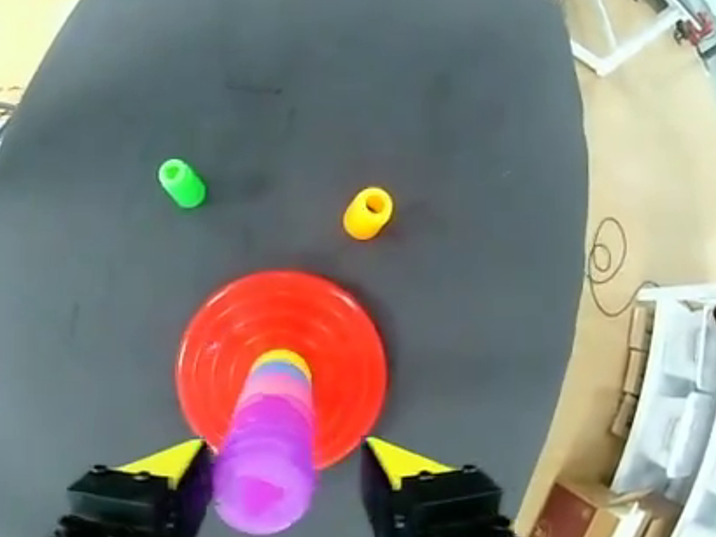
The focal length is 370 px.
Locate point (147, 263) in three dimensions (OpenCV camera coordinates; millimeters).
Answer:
(-182, -9, 288)

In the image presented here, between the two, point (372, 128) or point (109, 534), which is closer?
point (109, 534)

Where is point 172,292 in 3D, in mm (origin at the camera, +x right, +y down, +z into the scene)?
(-158, 19, 289)

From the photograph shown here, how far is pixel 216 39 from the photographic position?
0.323m

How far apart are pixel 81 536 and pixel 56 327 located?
307 mm

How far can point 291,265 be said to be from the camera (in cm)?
30.7

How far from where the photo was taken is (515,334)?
329 mm

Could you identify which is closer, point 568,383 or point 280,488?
point 280,488

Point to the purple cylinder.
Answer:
[266,469]

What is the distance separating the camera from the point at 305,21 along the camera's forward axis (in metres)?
0.338

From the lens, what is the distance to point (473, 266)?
33.0cm

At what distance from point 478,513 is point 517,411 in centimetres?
28.1

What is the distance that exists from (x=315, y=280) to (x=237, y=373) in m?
0.096

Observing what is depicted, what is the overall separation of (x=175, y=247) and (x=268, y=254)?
0.272 ft

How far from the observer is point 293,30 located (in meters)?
0.335

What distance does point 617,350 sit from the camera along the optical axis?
1185mm

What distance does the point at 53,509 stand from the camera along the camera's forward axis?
238 millimetres
